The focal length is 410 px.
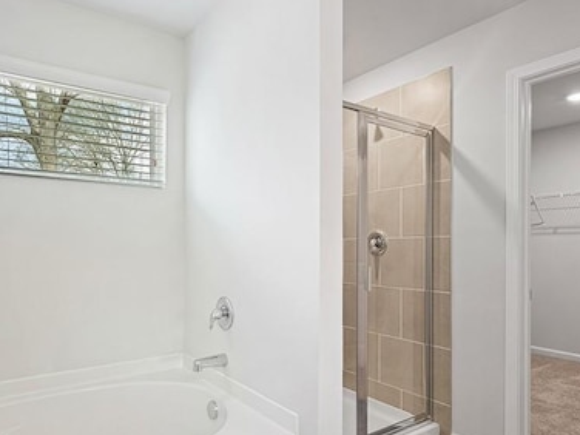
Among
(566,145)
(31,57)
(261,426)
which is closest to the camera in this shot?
(261,426)

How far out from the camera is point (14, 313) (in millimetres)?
1829

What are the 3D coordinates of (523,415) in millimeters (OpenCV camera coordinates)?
(1172, 1017, 2166)

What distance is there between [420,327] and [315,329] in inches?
53.3

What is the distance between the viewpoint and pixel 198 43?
7.79 ft

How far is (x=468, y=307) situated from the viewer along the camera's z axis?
95.6 inches

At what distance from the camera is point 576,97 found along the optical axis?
390 centimetres

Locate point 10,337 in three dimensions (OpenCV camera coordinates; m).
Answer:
(-1.36, 0.58, 1.81)

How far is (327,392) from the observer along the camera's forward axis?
1.48 m

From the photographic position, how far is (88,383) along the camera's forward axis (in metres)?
1.98

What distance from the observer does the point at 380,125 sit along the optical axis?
2512 millimetres

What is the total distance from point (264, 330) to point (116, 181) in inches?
46.4

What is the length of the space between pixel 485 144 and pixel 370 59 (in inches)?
38.6

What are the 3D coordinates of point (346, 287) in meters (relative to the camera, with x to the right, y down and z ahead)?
(0.31, 0.42, 2.43)

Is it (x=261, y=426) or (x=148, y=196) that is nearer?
(x=261, y=426)

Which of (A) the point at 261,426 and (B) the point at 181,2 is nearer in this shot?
(A) the point at 261,426

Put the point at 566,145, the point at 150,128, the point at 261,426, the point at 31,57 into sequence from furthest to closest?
the point at 566,145
the point at 150,128
the point at 31,57
the point at 261,426

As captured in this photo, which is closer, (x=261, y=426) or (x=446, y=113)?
(x=261, y=426)

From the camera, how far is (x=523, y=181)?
2287 millimetres

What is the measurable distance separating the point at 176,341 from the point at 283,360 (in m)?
1.00

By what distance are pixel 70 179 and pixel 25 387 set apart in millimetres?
1065

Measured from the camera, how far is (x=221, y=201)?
2.10m

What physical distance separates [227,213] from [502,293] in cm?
150
